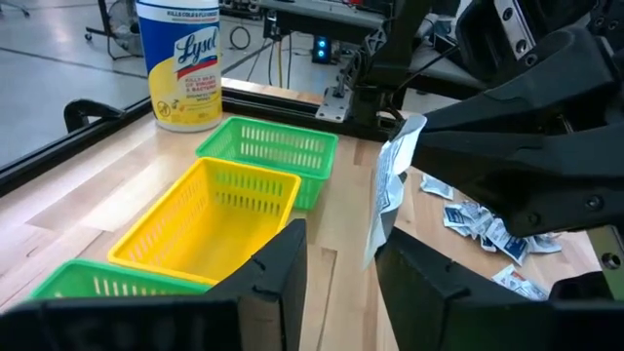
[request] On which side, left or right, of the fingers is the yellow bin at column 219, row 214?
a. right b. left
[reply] b. left
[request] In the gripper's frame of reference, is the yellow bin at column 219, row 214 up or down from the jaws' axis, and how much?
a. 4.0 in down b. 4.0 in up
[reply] a. 4.0 in down
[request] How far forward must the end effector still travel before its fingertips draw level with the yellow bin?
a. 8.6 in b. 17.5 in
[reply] a. 8.6 in
